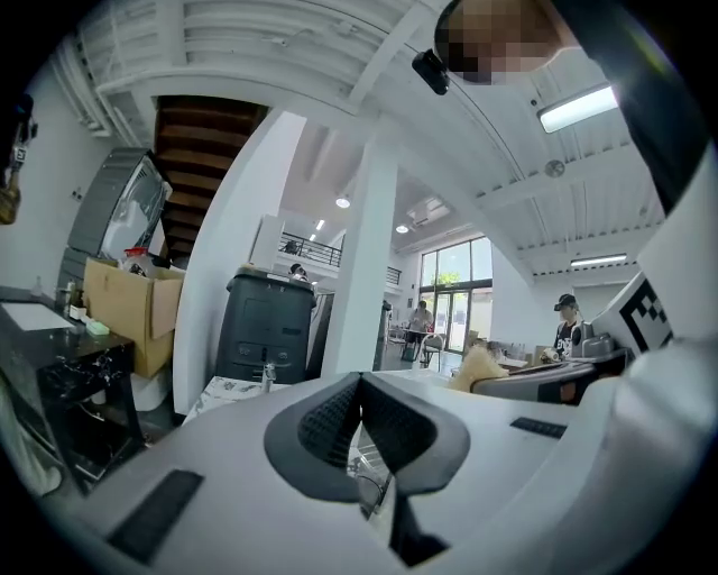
The camera's distance to pixel (325,200) is greater than its distance to pixel (311,336) by 11 feet.
Pixel (442,309) appears at a camera distance of 20 feet.
The distance separating pixel (489,268) and pixel (311,336) is roughly 20 feet.
